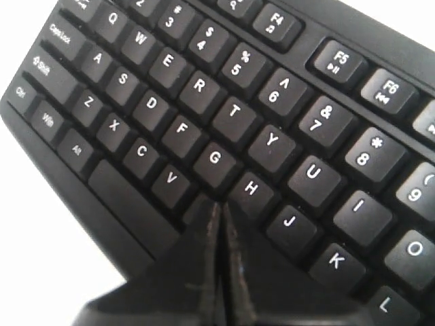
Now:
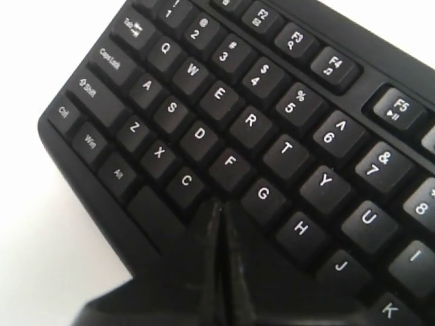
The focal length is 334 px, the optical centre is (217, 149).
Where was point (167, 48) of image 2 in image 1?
[114, 18]
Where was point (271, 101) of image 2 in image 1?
[218, 64]
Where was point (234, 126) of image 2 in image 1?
[183, 93]
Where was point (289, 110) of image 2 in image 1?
[234, 72]
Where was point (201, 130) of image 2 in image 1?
[152, 100]
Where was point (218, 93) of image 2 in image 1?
[166, 60]
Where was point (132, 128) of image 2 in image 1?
[87, 103]
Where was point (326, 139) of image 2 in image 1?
[271, 98]
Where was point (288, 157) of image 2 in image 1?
[236, 119]
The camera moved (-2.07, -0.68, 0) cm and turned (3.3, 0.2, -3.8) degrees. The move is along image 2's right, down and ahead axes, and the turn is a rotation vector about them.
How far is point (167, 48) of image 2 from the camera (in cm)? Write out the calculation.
Same point in image 1: (114, 18)
Lens distortion: small
With the camera's turn undone = (114, 18) rotated by (-3.3, -0.2, 3.8) degrees = (123, 33)
Disparity in x = 123 − 167 = -44 px
Pixels from centre = 123 − 217 = -94 px
Depth = (focal length × move right − pixels from centre × move ahead) ÷ disparity = (334 × (-2.07) − (-94) × 0) ÷ (-44) = (-691.38 − 0) ÷ (-44) = -691.38 ÷ (-44) = 15.7 cm
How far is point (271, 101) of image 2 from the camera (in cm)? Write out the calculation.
Same point in image 1: (218, 64)
Lens distortion: small
With the camera's turn undone = (218, 64) rotated by (-3.3, -0.2, 3.8) degrees = (222, 84)
Disparity in x = 222 − 271 = -49 px
Pixels from centre = 222 − 217 = 5 px
Depth = (focal length × move right − pixels from centre × move ahead) ÷ disparity = (334 × (-2.07) − 5 × 0) ÷ (-49) = (-691.38 − 0) ÷ (-49) = -691.38 ÷ (-49) = 14.1 cm
